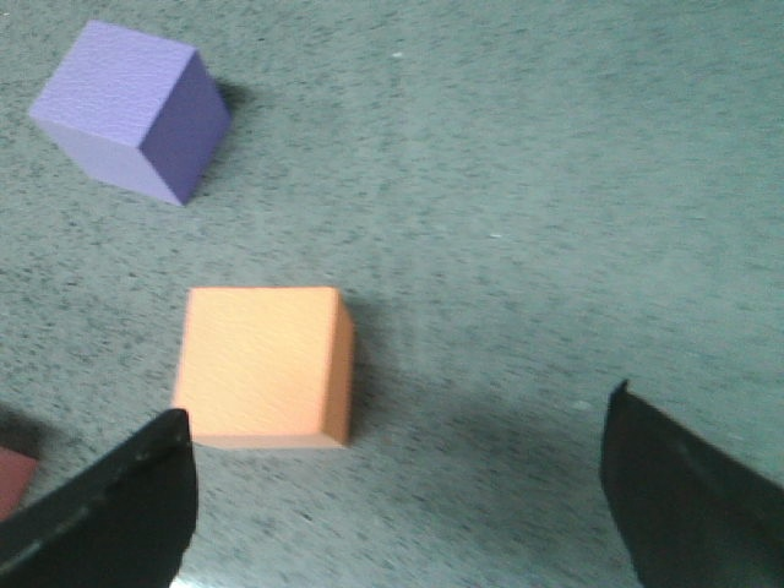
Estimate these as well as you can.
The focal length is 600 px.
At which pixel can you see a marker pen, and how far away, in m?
Not in view
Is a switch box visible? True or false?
False
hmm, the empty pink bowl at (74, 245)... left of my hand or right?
Empty pink bowl not visible
